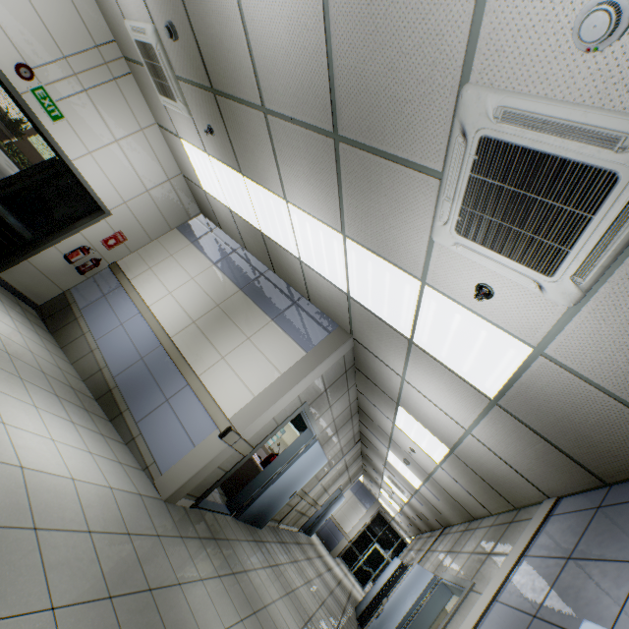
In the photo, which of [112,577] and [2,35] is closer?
[112,577]

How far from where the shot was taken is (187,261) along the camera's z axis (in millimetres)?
6520

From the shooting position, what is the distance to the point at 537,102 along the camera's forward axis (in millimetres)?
1402

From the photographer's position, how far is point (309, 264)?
448 centimetres

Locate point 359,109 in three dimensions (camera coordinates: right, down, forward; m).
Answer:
(0.31, -1.43, 2.19)

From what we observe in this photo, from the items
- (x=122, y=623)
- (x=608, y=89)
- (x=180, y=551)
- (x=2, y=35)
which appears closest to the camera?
(x=608, y=89)

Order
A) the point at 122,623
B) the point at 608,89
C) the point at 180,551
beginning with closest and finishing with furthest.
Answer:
the point at 608,89 → the point at 122,623 → the point at 180,551

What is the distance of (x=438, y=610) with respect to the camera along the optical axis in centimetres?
466

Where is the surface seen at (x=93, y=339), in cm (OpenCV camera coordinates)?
(-392, 44, 558)

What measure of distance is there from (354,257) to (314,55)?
5.82ft

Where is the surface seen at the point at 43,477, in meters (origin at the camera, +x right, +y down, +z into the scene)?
(-2.08, 1.25, 2.41)

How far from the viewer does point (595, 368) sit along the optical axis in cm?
202

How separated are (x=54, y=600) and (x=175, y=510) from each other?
7.56 feet

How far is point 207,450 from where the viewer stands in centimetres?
414

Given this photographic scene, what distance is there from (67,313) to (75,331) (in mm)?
614

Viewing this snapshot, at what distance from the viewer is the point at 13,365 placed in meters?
3.51

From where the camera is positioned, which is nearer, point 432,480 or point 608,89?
point 608,89

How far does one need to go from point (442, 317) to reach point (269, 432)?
3.27m

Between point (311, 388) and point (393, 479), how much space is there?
588 cm

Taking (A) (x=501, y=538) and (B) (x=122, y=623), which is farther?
(A) (x=501, y=538)

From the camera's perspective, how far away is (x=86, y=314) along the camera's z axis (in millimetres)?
6016

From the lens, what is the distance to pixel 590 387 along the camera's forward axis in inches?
84.0

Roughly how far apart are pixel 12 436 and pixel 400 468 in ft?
24.8
